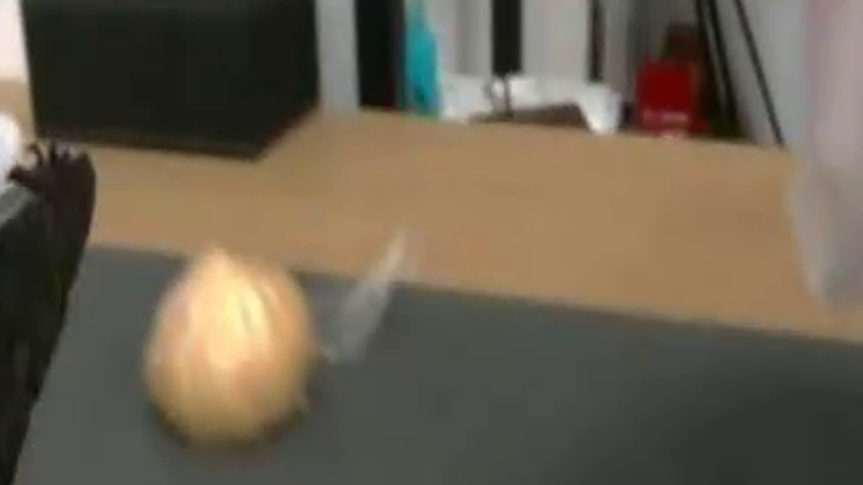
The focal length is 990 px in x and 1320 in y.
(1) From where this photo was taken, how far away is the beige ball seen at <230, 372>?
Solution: The depth is 43.7 centimetres.
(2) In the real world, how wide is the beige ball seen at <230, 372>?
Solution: I'd estimate 7.3 centimetres.
